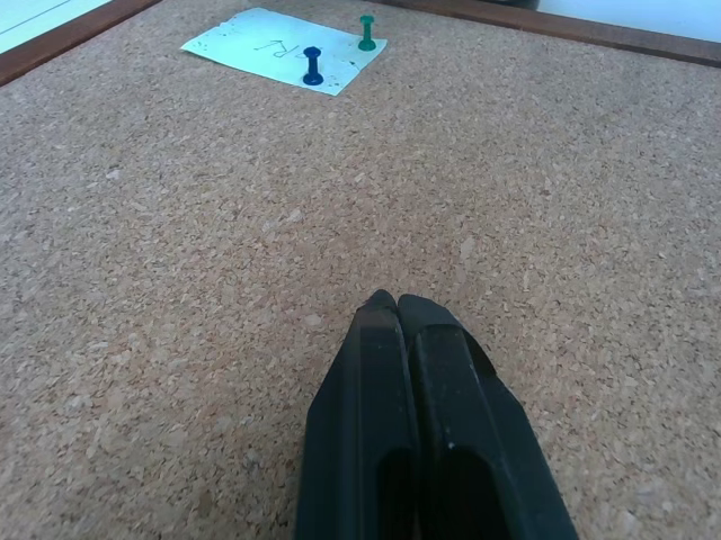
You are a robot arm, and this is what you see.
Query: Which is nearer in depth, the green pushpin at [366, 32] or point [507, 145]?
Result: point [507, 145]
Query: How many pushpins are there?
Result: Two
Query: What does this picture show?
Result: A dark gripper is over a wood-framed cork board, with a pale green piece of paper and a blue and a green pushpin near the far edge.
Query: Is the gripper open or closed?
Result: Closed
